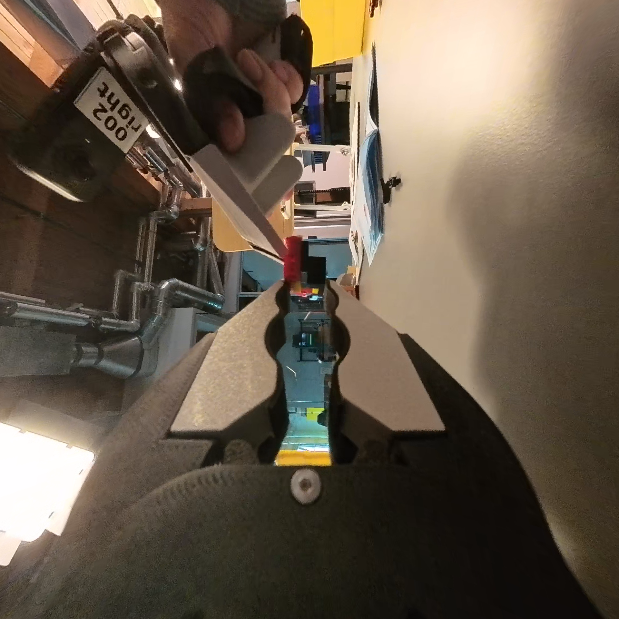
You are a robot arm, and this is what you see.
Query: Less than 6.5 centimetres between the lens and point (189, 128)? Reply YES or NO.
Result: NO.
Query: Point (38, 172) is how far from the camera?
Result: 15.7 centimetres.
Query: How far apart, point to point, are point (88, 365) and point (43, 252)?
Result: 102.1 centimetres.
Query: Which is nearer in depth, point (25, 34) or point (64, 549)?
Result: Point (64, 549).
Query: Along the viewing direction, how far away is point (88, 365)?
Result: 221.9 centimetres.
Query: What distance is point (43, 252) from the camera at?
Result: 218.9 centimetres.
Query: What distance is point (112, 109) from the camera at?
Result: 17.1 centimetres.
